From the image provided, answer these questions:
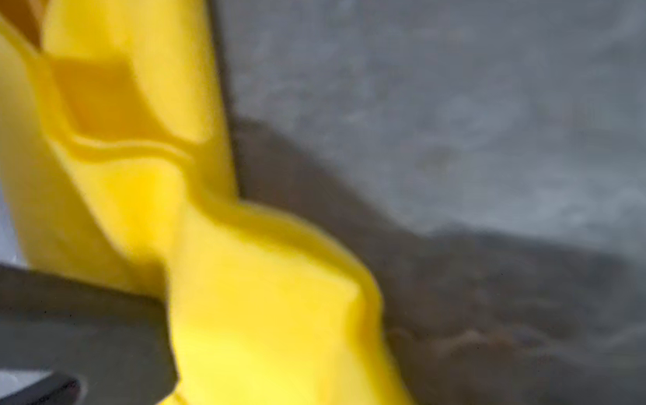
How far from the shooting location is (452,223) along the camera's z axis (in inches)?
2.34

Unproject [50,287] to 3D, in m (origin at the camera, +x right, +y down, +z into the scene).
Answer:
(-0.043, 0.013, 0.078)

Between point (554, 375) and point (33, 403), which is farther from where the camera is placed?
point (33, 403)

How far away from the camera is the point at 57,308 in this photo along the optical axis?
2.96 inches

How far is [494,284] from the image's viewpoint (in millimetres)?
58

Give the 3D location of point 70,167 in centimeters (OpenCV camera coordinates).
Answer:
(-4.2, -0.5, 8.5)

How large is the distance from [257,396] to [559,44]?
0.056 meters

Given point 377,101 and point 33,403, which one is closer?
point 377,101

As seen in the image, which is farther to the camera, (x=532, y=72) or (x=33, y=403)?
(x=33, y=403)

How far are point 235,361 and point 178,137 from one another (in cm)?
3.2

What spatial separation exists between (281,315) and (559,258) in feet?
0.110

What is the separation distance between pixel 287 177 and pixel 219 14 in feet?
0.077

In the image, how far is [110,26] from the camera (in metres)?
0.081

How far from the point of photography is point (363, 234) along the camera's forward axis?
0.068m

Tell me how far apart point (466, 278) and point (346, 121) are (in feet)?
0.073

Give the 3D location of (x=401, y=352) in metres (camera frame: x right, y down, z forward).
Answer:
(0.010, 0.018, 0.067)

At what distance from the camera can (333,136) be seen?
0.222 feet

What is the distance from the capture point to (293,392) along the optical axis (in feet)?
0.230

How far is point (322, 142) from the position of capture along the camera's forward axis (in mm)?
69

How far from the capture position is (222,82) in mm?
79
